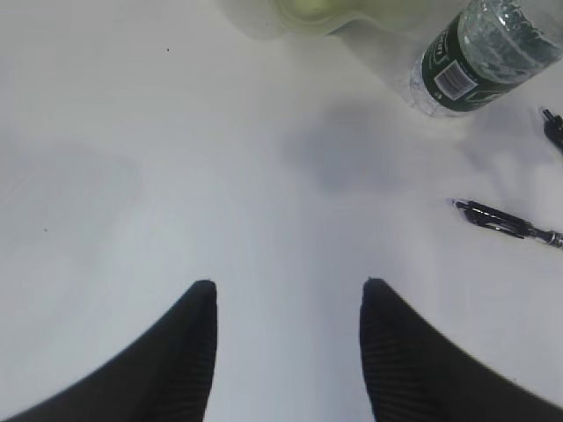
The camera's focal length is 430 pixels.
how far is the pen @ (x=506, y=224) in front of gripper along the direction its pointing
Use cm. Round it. 20
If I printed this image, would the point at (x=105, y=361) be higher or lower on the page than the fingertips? lower
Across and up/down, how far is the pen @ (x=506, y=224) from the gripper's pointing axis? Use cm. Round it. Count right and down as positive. (+17, +7)
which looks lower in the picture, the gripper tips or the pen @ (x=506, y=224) the gripper tips
